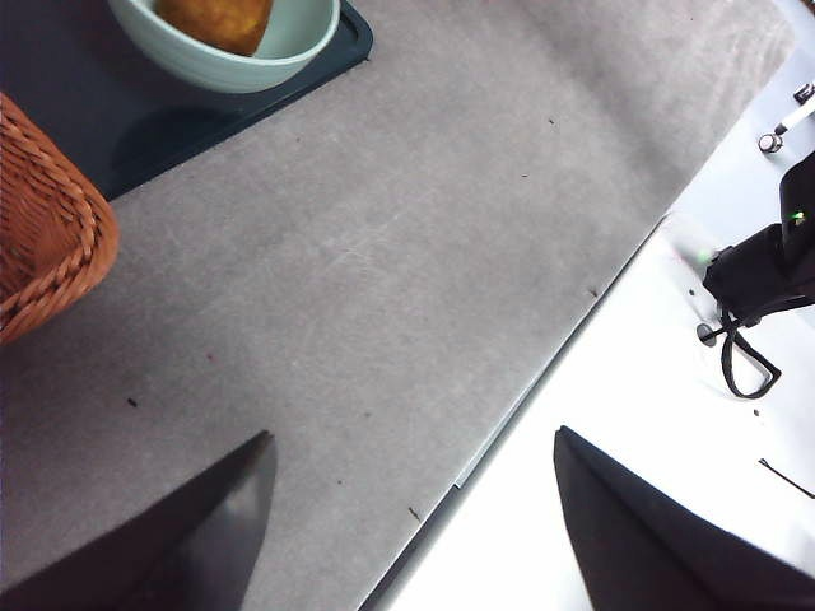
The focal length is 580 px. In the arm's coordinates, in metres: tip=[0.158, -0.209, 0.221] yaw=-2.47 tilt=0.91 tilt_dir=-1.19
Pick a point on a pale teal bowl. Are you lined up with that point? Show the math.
Pale teal bowl: at (301, 28)
Where the gripper would land if lowered straight down: (283, 549)
Error right in the picture ≈ -0.030 m (as if seen from straight overhead; perspective puts the point's pixel right of the landing spot)
Error up in the picture ≈ 0.281 m
Picture right, in the arm's axes = (cos(yaw), sin(yaw)) = (cos(-2.47), sin(-2.47)) = (-0.783, -0.622)
Picture up, in the arm's axes = (-sin(yaw), cos(yaw)) = (0.622, -0.783)
Move = error right × picture right + error up × picture up = -0.030 × (-0.783, -0.622) + 0.281 × (0.622, -0.783) = (0.198, -0.201) m
Goal = tip + move = (0.158, -0.209) + (0.198, -0.201) = (0.356, -0.410) m
Distance to move = √(0.198² + (-0.201)²) = 0.282 m
Lined up (within 0.02 m)? 0.282 ≥ 0.02, so no
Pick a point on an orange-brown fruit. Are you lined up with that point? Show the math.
Orange-brown fruit: at (231, 26)
Where the gripper would land if lowered straight down: (283, 549)
Error right in the picture ≈ -0.069 m
Error up in the picture ≈ 0.270 m
Picture right, in the arm's axes = (cos(yaw), sin(yaw)) = (cos(-2.47), sin(-2.47)) = (-0.783, -0.622)
Picture up, in the arm's axes = (-sin(yaw), cos(yaw)) = (0.622, -0.783)
Move = error right × picture right + error up × picture up = -0.069 × (-0.783, -0.622) + 0.270 × (0.622, -0.783) = (0.222, -0.168) m
Goal = tip + move = (0.158, -0.209) + (0.222, -0.168) = (0.380, -0.377) m
Distance to move = √(0.222² + (-0.168)²) = 0.278 m
Lined up (within 0.02 m)? 0.278 ≥ 0.02, so no
